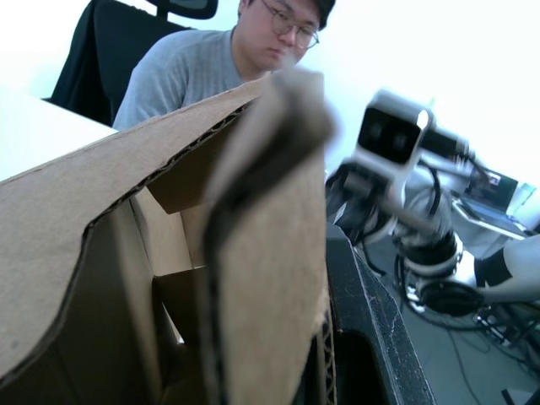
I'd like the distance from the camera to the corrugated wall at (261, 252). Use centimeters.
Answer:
I'd say 7.9 centimeters.
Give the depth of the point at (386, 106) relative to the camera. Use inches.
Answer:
It's about 8.8 inches away.
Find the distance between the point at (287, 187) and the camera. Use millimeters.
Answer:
84 millimeters from the camera.
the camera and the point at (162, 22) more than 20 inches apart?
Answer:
Yes
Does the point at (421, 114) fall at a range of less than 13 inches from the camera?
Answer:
Yes
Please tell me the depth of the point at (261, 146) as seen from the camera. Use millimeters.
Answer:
Approximately 82 millimeters.
